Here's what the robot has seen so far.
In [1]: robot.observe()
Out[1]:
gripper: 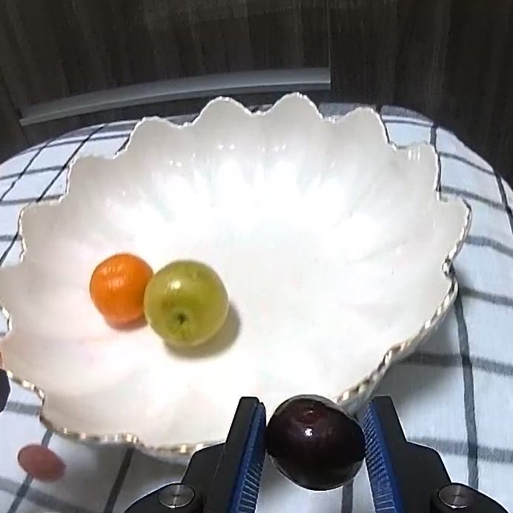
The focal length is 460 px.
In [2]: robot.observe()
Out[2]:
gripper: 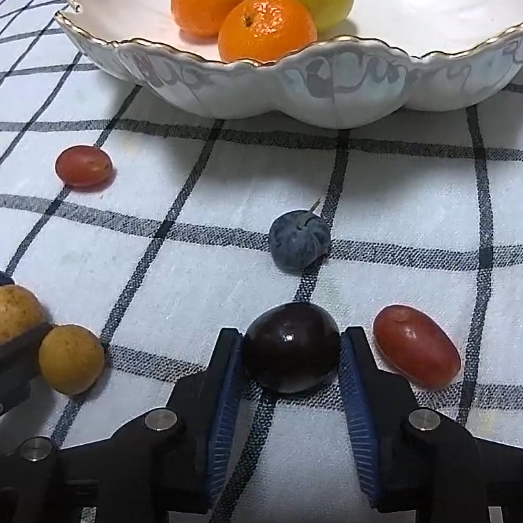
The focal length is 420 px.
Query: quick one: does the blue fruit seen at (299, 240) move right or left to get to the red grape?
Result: left
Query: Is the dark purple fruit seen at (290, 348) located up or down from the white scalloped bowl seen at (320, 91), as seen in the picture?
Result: down
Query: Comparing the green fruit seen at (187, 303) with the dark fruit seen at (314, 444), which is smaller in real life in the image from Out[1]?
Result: the dark fruit
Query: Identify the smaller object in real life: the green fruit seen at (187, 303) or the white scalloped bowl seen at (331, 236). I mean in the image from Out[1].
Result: the green fruit
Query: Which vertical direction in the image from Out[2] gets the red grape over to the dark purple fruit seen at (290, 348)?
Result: down
